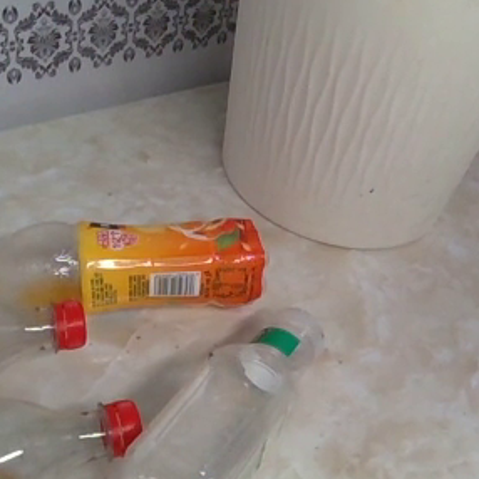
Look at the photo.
From the lens, the orange label near (x=188, y=262) is about 43.7 cm away.
The true width of the orange label near (x=188, y=262) is 5.3 cm.
The estimate for the length of the orange label near (x=188, y=262) is 12.0 cm.
The range from the camera to the red cap near (x=69, y=315) is 39.8 cm.
